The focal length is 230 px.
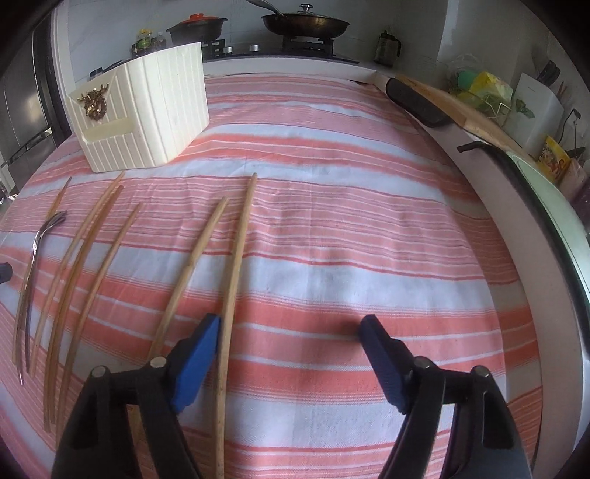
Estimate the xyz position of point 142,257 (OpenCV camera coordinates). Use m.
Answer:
(-0.106, 0.002, 0.137)

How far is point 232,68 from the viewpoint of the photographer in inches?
17.67

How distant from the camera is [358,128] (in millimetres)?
262

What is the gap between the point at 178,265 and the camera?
0.136 m

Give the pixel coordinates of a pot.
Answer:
(195, 29)

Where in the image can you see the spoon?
(33, 258)

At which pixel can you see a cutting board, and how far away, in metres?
[453, 107], 0.213 metres

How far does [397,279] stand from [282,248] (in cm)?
7.9

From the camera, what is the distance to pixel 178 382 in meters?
0.059

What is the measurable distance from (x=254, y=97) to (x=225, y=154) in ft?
0.686

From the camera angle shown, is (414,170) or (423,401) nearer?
(423,401)

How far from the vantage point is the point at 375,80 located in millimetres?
452

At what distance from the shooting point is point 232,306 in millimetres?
121

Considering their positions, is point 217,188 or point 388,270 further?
point 217,188

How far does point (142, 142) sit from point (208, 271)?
16.1 cm

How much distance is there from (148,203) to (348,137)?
229mm

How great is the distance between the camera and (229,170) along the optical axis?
19.3 centimetres

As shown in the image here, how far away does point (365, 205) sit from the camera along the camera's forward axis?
174 millimetres

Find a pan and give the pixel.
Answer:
(305, 24)

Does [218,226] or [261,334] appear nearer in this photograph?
[261,334]

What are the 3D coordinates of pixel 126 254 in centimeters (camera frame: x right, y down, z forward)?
(-12.4, 0.0, 13.8)
